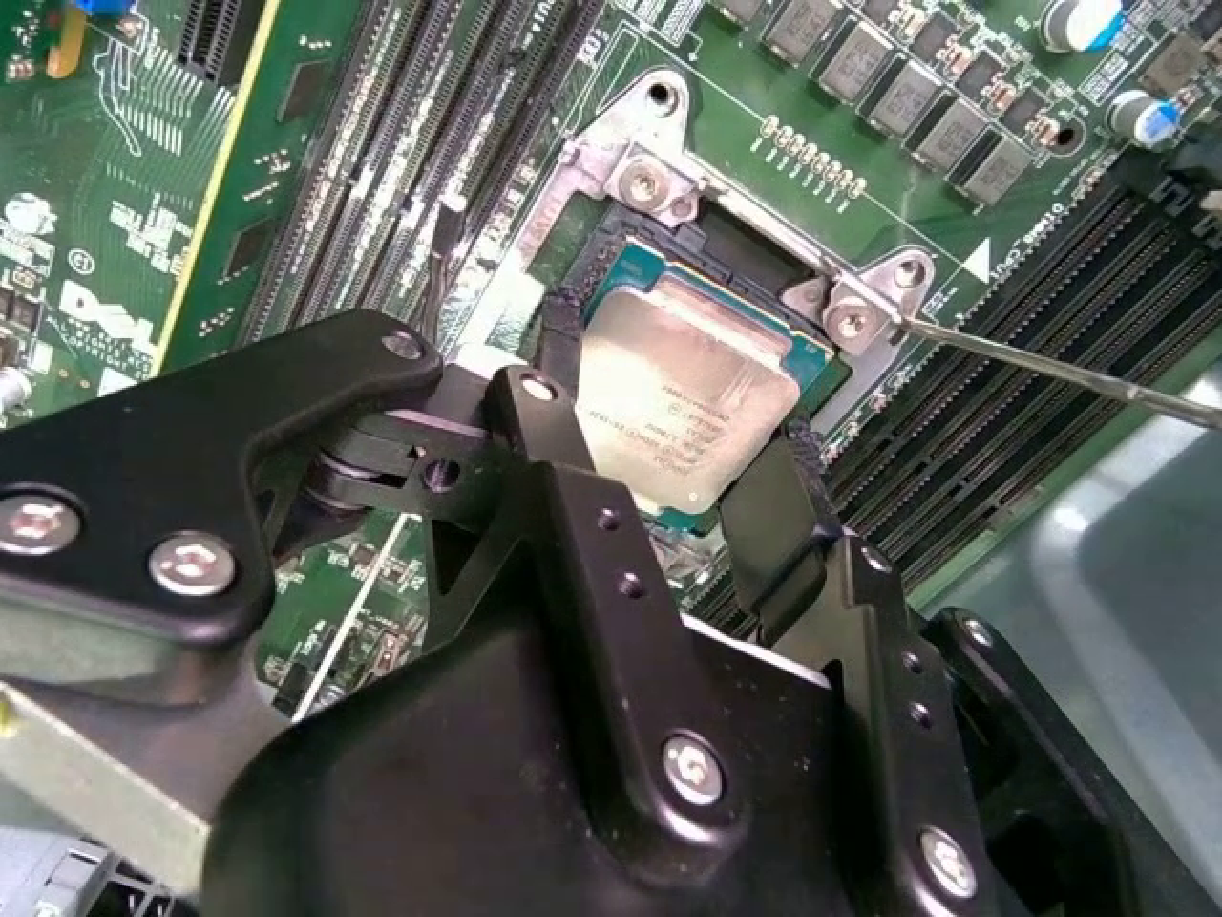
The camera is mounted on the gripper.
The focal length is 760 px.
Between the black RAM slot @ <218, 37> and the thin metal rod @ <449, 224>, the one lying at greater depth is the thin metal rod.
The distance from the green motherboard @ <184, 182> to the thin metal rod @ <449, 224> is 52 mm.
